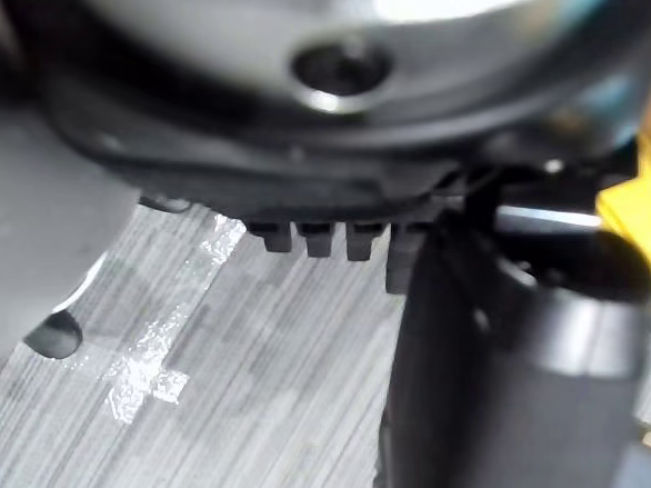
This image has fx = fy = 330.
If you measured from the camera, would the point at x=62, y=388 or the point at x=324, y=451 be closer?
point at x=62, y=388
Checking: how far is the point at x=8, y=466 from my camera right now (mm)? Number only.
573
How far does the camera sit from the point at x=338, y=278 (mm)? Number only.
666
Looking at this photo, what's the depth of the point at x=209, y=347 (mm)? Number only.
630
is the point at x=66, y=252 further away than 50 millimetres from cam
Yes.
So how far away from us is the point at x=347, y=326 in this picture (mm)? Number only.
681
So how far is the point at x=66, y=252 from the point at x=62, y=388 (mm)? Number only.
641
